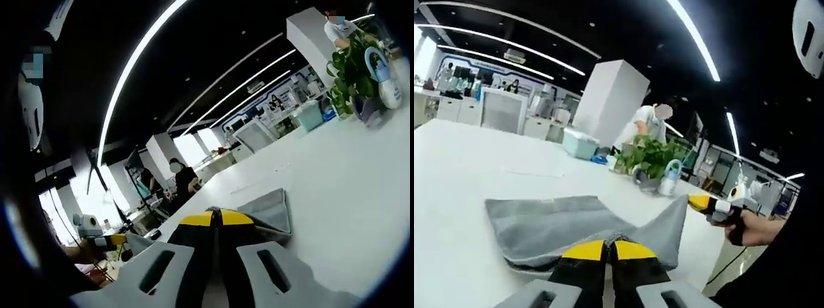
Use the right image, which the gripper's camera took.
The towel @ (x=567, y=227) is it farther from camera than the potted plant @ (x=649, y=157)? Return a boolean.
False
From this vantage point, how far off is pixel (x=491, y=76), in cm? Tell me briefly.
The camera sees pixel (x=491, y=76) at a depth of 412.0cm.
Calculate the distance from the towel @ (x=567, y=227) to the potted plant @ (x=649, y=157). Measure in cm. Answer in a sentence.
The Euclidean distance from the towel @ (x=567, y=227) to the potted plant @ (x=649, y=157) measures 66.9cm.
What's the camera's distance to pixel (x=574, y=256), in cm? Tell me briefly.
Pixel (x=574, y=256) appears at a camera distance of 8.0cm.
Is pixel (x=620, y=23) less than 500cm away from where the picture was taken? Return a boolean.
True
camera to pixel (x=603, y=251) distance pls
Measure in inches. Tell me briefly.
The distance from the camera to pixel (x=603, y=251) is 3.5in.
